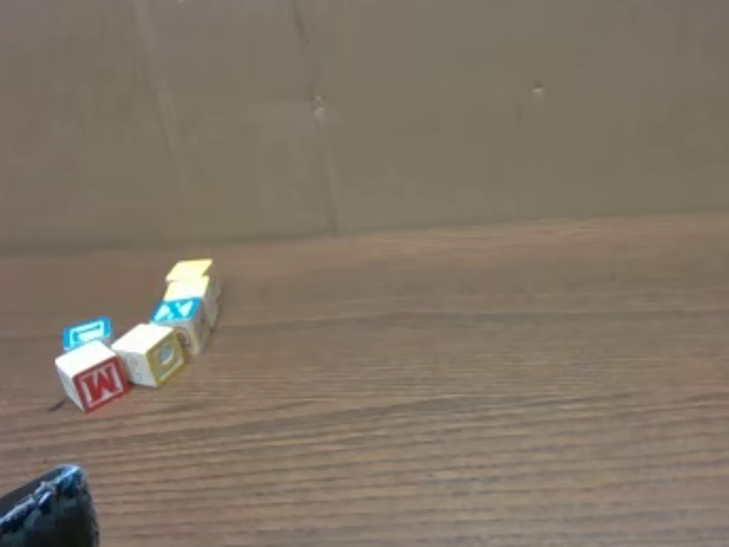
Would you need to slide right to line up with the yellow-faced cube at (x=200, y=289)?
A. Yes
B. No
B. No

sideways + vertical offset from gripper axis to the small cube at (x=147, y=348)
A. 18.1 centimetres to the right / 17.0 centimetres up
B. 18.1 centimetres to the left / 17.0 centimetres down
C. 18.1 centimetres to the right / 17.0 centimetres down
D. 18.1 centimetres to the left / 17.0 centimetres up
B. 18.1 centimetres to the left / 17.0 centimetres down

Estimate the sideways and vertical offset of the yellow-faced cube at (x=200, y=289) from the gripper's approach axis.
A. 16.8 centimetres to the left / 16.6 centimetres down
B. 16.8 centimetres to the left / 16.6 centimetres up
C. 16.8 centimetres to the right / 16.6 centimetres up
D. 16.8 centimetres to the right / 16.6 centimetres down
A. 16.8 centimetres to the left / 16.6 centimetres down

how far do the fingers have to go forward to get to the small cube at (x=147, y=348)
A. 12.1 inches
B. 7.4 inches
A. 12.1 inches

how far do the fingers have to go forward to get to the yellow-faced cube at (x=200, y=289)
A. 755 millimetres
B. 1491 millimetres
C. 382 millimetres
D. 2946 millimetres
C. 382 millimetres

